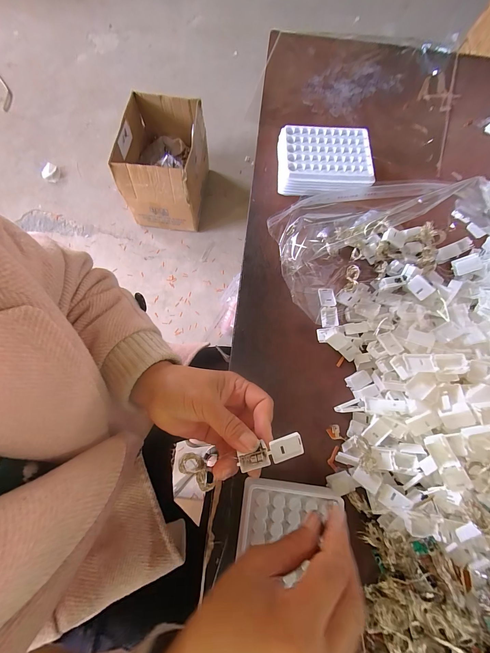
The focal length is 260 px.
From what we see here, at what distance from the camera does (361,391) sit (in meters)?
0.306

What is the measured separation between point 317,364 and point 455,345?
145 millimetres

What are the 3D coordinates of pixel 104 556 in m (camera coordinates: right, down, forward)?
(-0.167, 0.274, 0.311)

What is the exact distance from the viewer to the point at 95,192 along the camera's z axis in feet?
4.197

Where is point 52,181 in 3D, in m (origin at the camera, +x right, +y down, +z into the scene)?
(-0.906, -0.682, 1.235)

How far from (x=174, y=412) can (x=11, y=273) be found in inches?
6.22

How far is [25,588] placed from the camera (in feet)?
0.508

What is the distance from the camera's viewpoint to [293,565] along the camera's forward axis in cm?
18.2

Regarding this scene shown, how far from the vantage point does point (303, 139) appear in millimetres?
383

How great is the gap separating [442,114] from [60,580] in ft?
2.560

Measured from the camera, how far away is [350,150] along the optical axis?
37.9 centimetres

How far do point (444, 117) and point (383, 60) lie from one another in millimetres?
159

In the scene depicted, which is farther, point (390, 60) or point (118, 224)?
point (118, 224)

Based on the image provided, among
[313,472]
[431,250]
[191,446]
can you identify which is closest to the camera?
[313,472]

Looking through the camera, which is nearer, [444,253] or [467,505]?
[467,505]

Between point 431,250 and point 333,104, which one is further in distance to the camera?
point 333,104

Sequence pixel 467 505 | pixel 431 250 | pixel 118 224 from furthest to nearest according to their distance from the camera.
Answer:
pixel 118 224, pixel 431 250, pixel 467 505

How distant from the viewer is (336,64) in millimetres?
461

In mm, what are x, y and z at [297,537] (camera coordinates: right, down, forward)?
(40, 159, 198)

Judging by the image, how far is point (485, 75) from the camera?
1.617 ft

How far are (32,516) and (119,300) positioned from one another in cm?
21.2

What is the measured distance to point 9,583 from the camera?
0.474 ft

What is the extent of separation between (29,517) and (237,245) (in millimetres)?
1130
